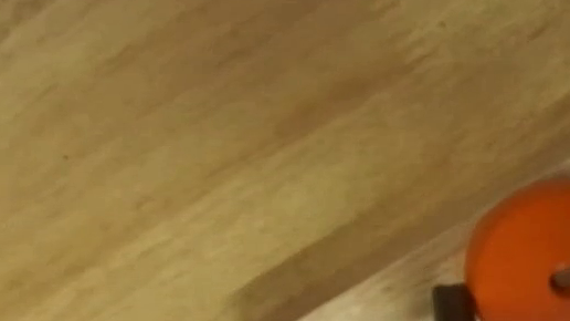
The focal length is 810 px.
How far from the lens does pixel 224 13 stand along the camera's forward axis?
0.170 m

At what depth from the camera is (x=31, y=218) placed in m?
0.178

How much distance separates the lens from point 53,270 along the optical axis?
0.181m

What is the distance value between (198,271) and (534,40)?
89 mm

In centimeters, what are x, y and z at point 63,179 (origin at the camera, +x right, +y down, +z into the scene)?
(-4.5, 0.5, 17.6)

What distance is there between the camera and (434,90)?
17.5 centimetres

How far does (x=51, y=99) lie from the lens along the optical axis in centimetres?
17.3

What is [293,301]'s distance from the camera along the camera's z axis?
18.3 centimetres

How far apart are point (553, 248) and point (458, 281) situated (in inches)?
1.05

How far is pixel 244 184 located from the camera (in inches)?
7.01

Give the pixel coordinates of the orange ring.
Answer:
(556, 227)

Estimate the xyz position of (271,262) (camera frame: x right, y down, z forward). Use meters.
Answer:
(-0.003, 0.023, 0.182)

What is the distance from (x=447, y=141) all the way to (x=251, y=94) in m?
0.044

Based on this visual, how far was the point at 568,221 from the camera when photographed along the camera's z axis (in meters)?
0.152
